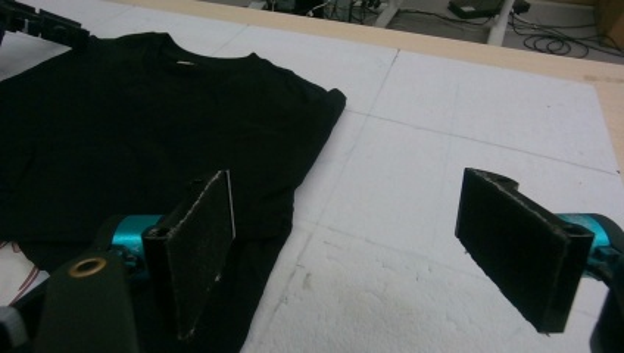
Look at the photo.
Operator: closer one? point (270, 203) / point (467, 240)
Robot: point (467, 240)
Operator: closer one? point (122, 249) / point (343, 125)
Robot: point (122, 249)
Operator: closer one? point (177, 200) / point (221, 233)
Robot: point (221, 233)
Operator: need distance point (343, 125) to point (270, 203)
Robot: Straight line: 10.8 centimetres.
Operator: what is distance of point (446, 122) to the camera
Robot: Maybe 28.1 centimetres.
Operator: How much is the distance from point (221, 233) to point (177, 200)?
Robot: Looks like 14.5 centimetres.
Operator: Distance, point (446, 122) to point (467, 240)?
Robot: The distance is about 20.3 centimetres.
